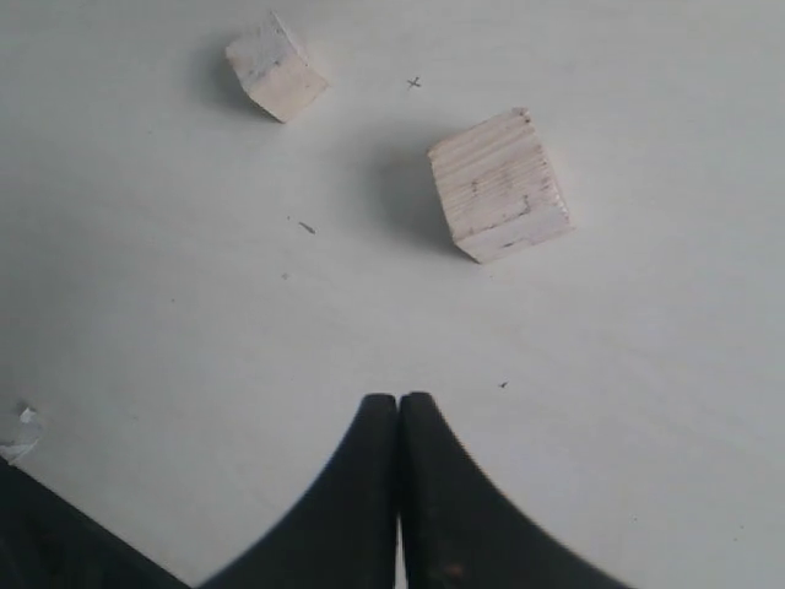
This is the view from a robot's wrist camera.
gripper move toward the small cube at (x=503, y=205): 5.1 centimetres right, 0.6 centimetres up, 16.2 centimetres forward
